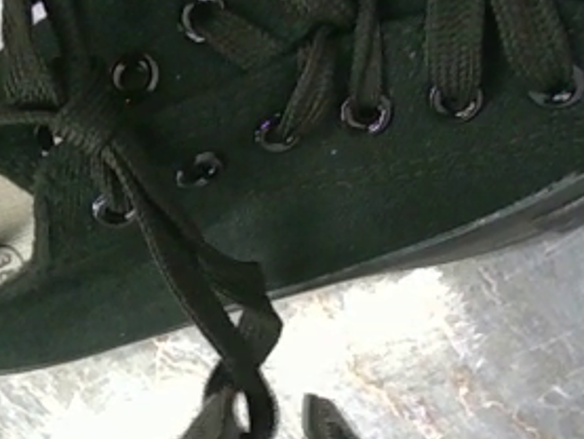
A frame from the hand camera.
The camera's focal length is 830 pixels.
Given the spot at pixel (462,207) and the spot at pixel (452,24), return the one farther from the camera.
The spot at pixel (462,207)
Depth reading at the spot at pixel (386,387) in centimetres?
Roughly 21 centimetres
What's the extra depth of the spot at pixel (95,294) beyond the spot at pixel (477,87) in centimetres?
Roughly 4 centimetres
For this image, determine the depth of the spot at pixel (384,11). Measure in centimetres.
Roughly 14 centimetres
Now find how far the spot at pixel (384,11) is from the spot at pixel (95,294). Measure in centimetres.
Roughly 8 centimetres
